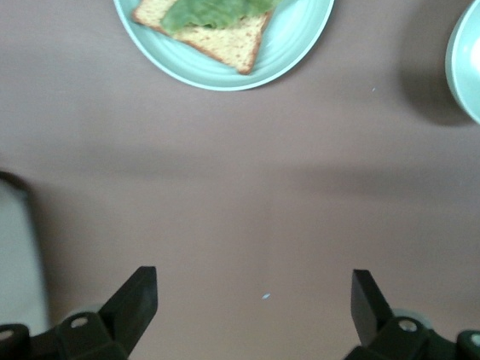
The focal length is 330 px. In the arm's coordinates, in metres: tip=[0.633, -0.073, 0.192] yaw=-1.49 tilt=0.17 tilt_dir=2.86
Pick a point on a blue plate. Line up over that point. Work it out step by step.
Blue plate: at (300, 17)
Going straight down, the gripper lands at: (276, 176)
Offset right in the image ≈ 0.027 m
Offset up in the image ≈ 0.154 m
Image right, in the arm's axes = (cos(yaw), sin(yaw)) = (cos(-1.49), sin(-1.49)) = (0.081, -0.997)
Image up, in the arm's axes = (-sin(yaw), cos(yaw)) = (0.997, 0.081)
Move = offset right × image right + offset up × image up = 0.027 × (0.081, -0.997) + 0.154 × (0.997, 0.081) = (0.156, -0.014) m
New position = tip + move = (0.633, -0.073) + (0.156, -0.014) = (0.789, -0.087) m
Distance to move = √(0.156² + (-0.014)²) = 0.157 m
Lined up to begin with (within 0.02 m)? 0.157 ≥ 0.02, so no
